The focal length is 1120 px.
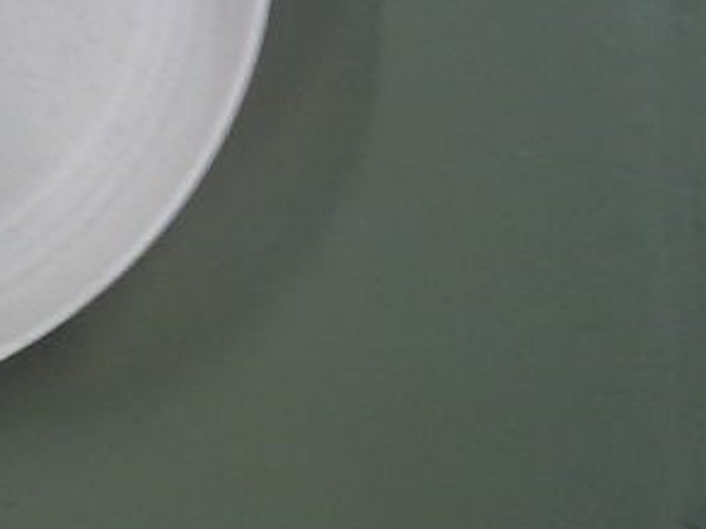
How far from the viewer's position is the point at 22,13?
11.26 inches

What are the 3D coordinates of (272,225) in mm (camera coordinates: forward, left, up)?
(292, 21, 10)

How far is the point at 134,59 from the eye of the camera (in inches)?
11.21

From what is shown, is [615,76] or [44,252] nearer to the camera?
[44,252]

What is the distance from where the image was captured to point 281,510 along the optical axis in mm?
289

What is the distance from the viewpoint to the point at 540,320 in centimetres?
29.6

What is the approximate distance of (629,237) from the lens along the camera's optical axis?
29.8cm

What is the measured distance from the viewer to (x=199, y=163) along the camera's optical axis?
0.857 feet

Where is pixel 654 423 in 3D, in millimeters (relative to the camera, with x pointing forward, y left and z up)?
(296, -78, -42)

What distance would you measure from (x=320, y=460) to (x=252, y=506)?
0.069ft

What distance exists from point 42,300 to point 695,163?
0.561 ft

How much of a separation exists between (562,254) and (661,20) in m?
0.07

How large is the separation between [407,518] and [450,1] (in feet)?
0.45

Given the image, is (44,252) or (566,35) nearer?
(44,252)

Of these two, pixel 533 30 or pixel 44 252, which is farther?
pixel 533 30

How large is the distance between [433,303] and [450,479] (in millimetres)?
46

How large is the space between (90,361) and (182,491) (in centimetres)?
4.1

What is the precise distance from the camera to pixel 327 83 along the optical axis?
295 mm

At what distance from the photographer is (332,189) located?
0.963ft

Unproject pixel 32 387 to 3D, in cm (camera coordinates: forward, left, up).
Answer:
(28.6, 8.3, -3.2)

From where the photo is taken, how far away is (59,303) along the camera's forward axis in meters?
0.26
